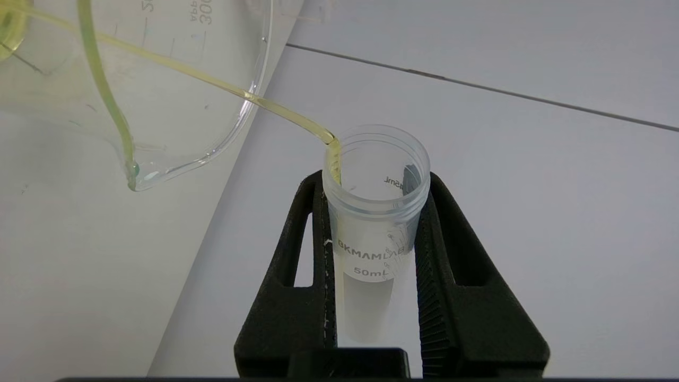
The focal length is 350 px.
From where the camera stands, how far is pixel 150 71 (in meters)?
0.217

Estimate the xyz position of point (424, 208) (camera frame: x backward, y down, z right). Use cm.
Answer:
(-14.1, 0.5, 3.4)

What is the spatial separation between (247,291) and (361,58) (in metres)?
0.295

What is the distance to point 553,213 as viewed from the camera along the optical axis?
1.145ft

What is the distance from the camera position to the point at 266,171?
37.8cm

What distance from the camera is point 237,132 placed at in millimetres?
358

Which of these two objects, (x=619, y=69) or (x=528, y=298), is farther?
(x=619, y=69)

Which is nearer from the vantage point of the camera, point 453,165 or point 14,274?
point 14,274

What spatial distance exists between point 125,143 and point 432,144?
28.8 centimetres

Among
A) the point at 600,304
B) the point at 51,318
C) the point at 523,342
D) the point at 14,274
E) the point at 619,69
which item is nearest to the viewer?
the point at 523,342

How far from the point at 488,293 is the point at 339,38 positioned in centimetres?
39.6

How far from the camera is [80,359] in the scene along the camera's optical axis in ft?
0.724

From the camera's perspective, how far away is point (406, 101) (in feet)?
1.300

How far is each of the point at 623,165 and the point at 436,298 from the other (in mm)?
374

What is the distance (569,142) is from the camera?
37.1cm

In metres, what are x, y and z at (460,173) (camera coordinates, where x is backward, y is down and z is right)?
(-0.367, -0.024, 0.126)

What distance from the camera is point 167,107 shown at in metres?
0.241

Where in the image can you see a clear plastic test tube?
(371, 211)
